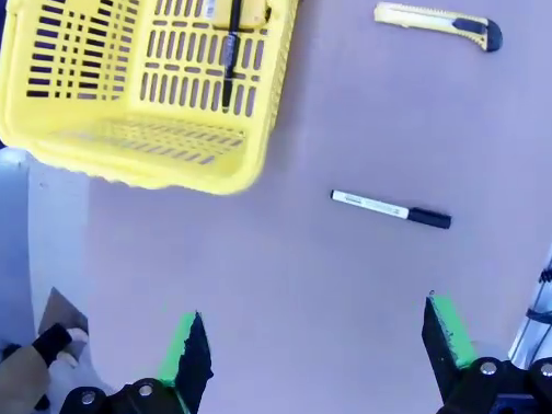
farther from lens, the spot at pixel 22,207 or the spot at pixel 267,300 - the spot at pixel 22,207
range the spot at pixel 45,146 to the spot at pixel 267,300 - 311 mm
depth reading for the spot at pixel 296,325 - 479 mm
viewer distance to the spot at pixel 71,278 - 1685 mm
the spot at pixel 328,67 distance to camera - 408 mm
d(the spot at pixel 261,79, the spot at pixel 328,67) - 194 mm
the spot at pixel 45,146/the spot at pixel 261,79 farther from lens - the spot at pixel 45,146
